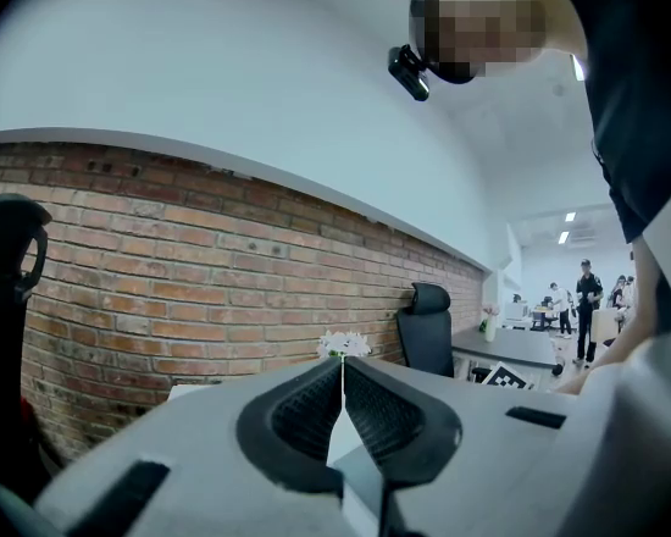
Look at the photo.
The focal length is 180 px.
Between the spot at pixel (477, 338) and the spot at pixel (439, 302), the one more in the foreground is the spot at pixel (439, 302).
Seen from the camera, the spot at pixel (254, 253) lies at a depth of 602 millimeters.
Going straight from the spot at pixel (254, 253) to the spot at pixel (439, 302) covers 1018 millimeters.
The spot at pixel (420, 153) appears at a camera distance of 1024 millimeters.
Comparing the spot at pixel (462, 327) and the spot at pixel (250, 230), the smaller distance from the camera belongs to the spot at pixel (250, 230).
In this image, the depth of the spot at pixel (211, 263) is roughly 523 millimeters.
